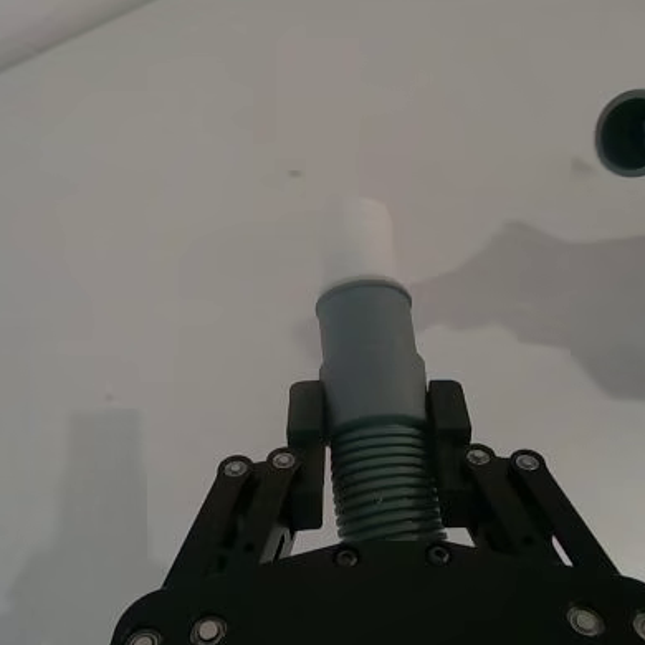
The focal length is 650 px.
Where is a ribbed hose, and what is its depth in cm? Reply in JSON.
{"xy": [382, 482], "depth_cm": 15.0}
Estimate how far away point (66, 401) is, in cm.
26.9
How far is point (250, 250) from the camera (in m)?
0.340
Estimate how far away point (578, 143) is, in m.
0.445
